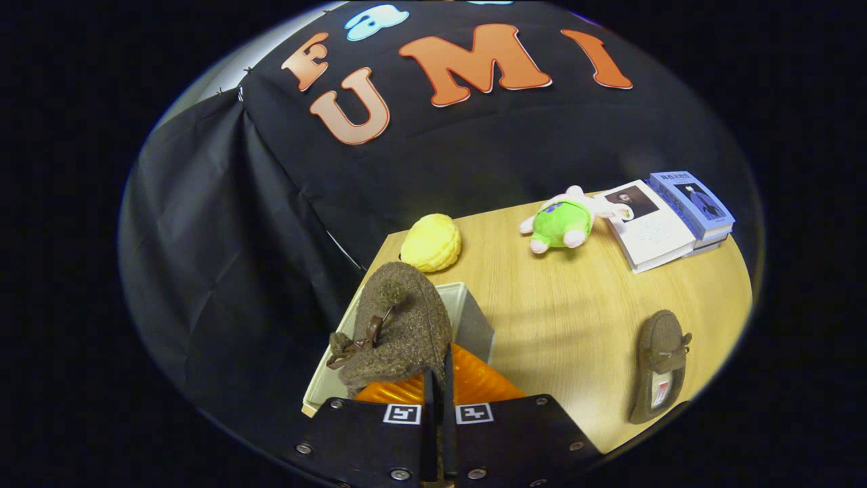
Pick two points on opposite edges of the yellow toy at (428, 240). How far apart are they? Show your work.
Real size ≈ 14.0 cm
Opposite edges: (409, 231), (458, 255)
Size in pixels = √((458 - 409)² + (255 - 231)²) = 55 px
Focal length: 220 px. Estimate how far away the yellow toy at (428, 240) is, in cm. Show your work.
Depth = focal length × real size / size in pixels = 220 × 14.0 / 55 = 56.0 cm
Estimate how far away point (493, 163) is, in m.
0.59
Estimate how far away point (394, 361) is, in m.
0.10
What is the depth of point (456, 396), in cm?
7.9
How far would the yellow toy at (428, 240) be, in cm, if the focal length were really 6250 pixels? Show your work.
Depth = focal length × real size / size in pixels = 6250 × 14.0 / 55 = 1590.9 cm
